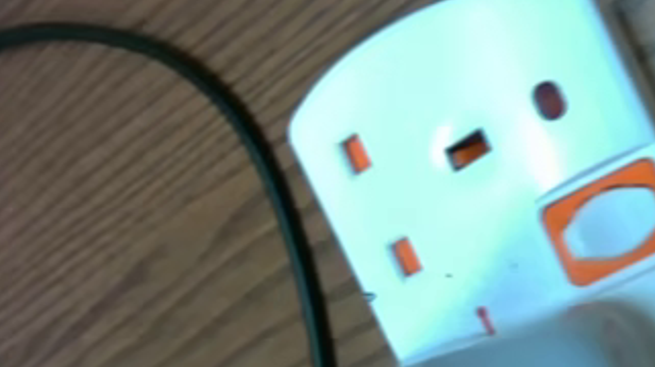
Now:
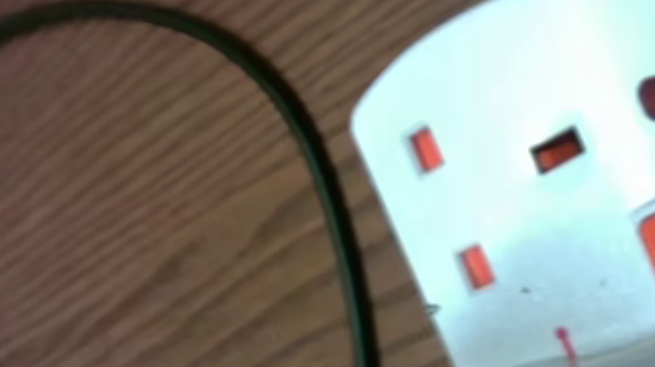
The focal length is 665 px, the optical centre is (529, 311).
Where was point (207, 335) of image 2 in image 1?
[175, 335]
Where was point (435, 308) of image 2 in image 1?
[372, 296]
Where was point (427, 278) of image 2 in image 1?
[362, 269]
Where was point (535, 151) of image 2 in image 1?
[449, 151]
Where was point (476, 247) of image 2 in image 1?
[404, 239]
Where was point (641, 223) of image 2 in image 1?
[542, 211]
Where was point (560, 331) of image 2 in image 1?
[480, 310]
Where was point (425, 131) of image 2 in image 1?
[354, 137]
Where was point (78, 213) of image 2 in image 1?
[48, 225]
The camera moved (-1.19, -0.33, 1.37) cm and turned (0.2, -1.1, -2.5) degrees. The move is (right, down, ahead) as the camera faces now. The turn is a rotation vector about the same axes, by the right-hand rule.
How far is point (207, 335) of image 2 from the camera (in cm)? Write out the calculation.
Same point in image 1: (175, 335)
Lens distortion: small
Without the rotation = (175, 335) rotated by (-0.2, 1.1, 2.5) degrees = (190, 322)
Shift in x = 190 − 207 = -17 px
Pixels from centre = 190 − 529 = -339 px
Depth = (focal length × move right − pixels from centre × move ahead) / shift = (665 × (-1.19) − (-339) × 1.37) / (-17) = (-791.35 − (-464.43)) / (-17) = -326.92 / (-17) = 19.2 cm
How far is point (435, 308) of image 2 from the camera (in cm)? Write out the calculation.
Same point in image 1: (372, 296)
Lens distortion: small
Without the rotation = (372, 296) rotated by (-0.2, 1.1, 2.5) degrees = (386, 292)
Shift in x = 386 − 435 = -49 px
Pixels from centre = 386 − 529 = -143 px
Depth = (focal length × move right − pixels from centre × move ahead) / shift = (665 × (-1.19) − (-143) × 1.37) / (-49) = (-791.35 − (-195.91)) / (-49) = -595.44 / (-49) = 12.2 cm
